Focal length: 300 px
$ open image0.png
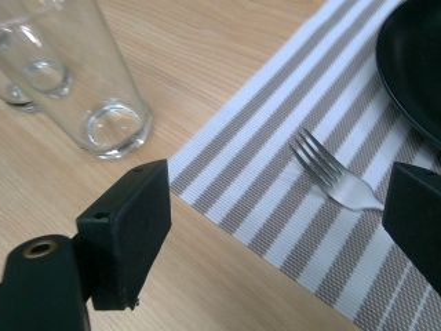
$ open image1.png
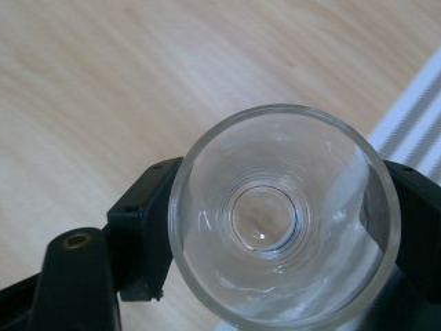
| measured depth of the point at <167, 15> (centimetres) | 26.8 |
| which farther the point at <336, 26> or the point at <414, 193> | point at <336, 26> |
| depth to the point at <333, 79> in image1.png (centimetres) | 25.5 |
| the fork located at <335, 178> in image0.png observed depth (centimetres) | 18.8 |
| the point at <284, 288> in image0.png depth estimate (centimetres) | 16.2 |
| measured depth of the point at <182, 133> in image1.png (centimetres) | 24.6 |
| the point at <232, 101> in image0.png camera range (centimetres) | 24.1 |
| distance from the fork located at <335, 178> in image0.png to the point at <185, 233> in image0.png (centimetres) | 10.2 |
